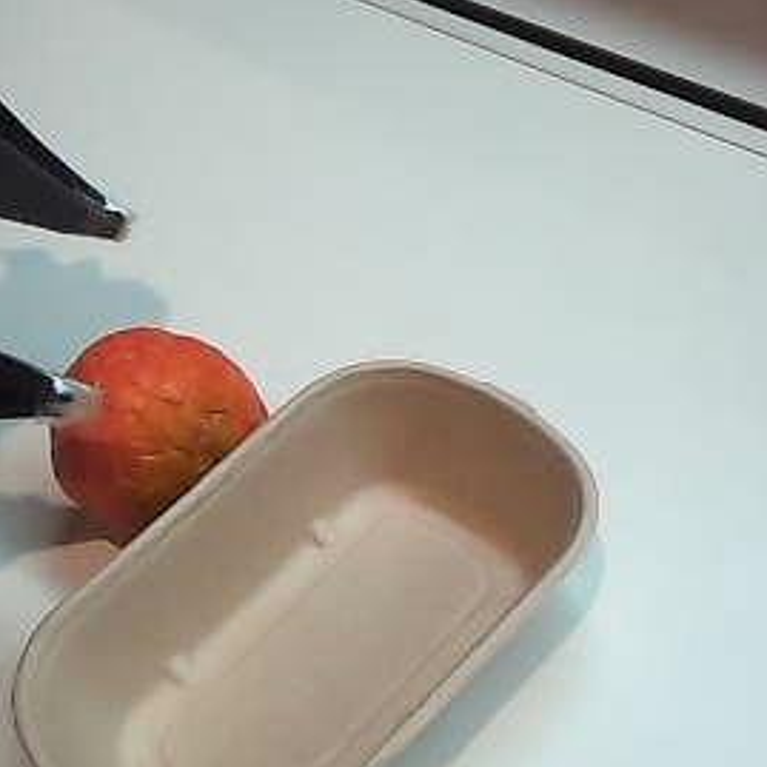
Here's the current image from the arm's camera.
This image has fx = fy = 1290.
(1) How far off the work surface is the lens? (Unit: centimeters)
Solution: 37.7 cm
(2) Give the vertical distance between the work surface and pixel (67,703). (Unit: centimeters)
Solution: 3.4 cm
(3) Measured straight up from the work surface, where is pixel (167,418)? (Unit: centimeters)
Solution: 6.3 cm
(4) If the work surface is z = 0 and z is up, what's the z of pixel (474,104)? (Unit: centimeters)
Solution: 0.0 cm
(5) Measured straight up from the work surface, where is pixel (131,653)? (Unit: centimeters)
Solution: 2.3 cm
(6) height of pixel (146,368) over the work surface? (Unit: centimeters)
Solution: 7.2 cm
